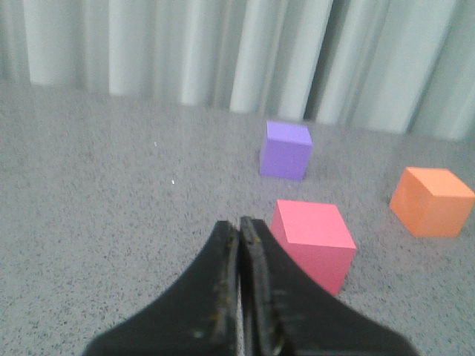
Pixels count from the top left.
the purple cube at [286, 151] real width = 6.5 centimeters.
